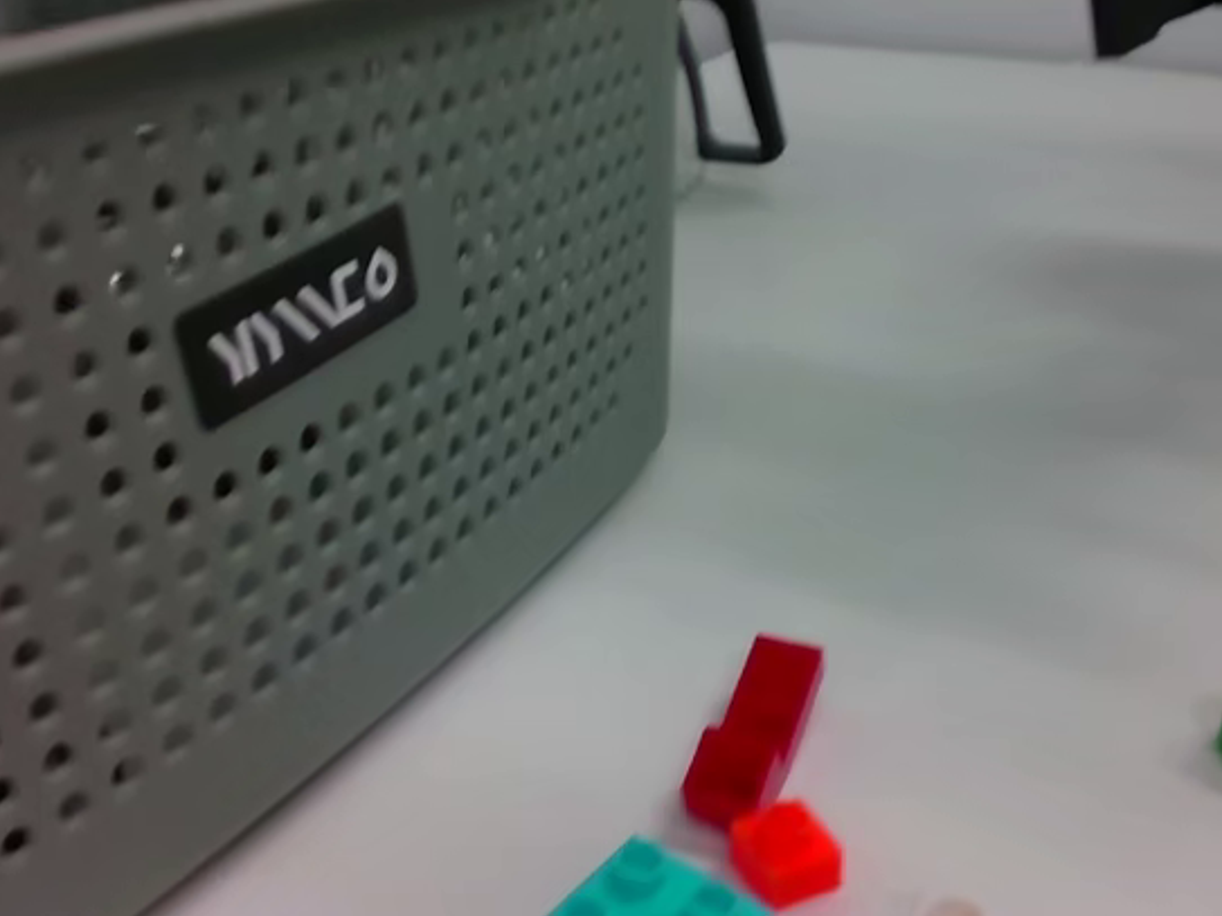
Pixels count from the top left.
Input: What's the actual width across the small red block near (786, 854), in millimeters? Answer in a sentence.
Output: My estimate is 18 millimetres.
